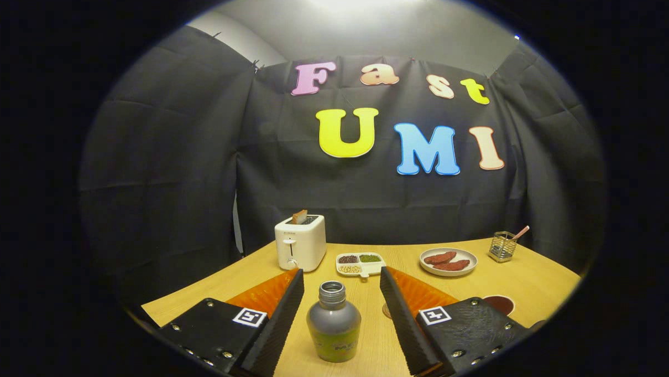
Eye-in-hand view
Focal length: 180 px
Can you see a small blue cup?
no
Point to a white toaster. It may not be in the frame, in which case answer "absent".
column 301, row 242
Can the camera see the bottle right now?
yes
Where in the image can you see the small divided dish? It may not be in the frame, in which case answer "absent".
column 360, row 263
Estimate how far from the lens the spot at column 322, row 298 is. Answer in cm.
14.6
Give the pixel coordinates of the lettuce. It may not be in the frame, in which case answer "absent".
absent
